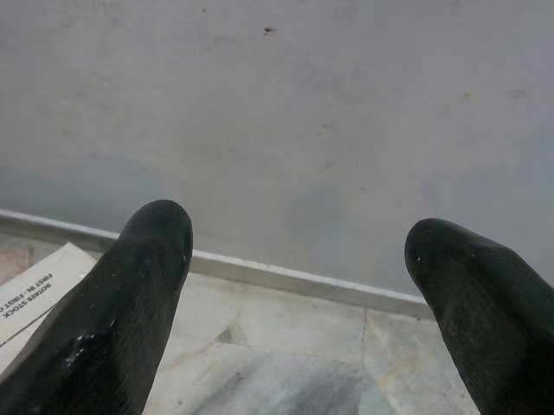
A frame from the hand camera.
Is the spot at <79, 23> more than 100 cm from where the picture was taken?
Nope.
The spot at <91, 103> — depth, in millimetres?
625 mm.
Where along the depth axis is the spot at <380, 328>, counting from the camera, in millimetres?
1006 mm.
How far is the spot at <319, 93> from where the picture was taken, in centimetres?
59 cm.
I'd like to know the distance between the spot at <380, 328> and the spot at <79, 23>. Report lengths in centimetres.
99 cm.
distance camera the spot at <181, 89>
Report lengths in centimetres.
60 cm.
